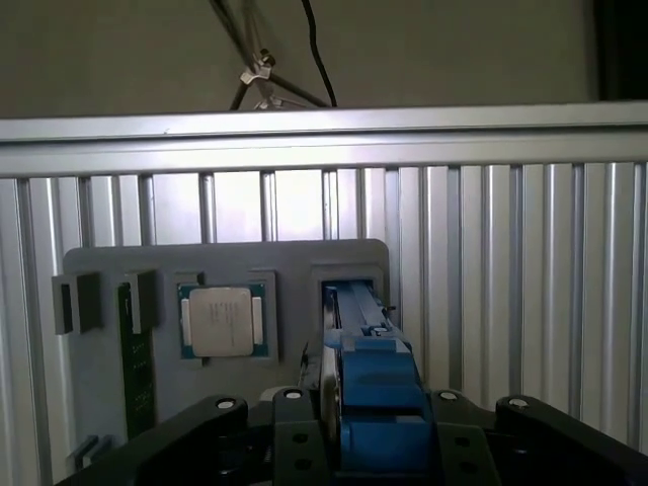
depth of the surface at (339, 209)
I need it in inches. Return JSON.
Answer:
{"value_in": 10.1}
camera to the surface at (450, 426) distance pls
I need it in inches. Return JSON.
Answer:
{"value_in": 3.5}
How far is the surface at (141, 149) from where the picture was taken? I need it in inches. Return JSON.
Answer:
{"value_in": 10.0}
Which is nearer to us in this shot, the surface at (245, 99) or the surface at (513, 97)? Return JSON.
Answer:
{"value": "surface at (245, 99)"}
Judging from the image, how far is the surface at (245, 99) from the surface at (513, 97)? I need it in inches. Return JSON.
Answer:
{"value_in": 27.0}
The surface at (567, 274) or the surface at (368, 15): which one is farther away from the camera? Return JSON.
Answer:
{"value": "surface at (368, 15)"}
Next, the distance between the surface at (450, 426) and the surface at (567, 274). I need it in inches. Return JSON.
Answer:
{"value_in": 8.5}
